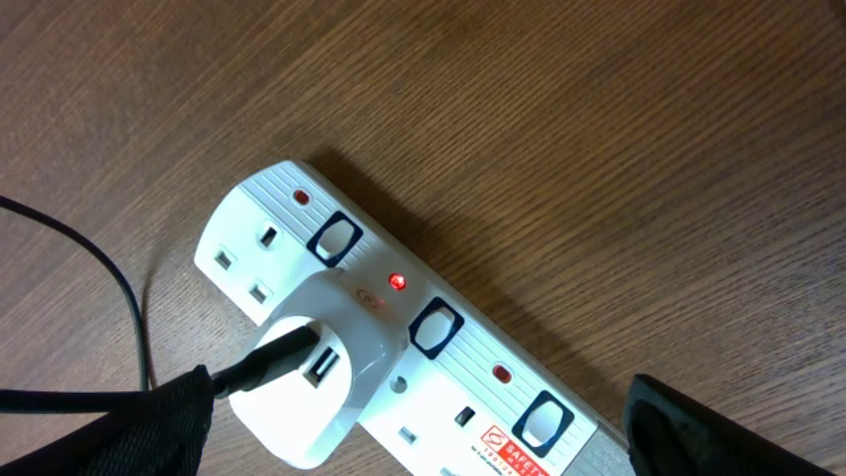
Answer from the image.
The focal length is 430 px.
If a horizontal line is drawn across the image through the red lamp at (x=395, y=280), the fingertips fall below it.
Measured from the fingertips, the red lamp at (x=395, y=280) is 8.0 cm away.
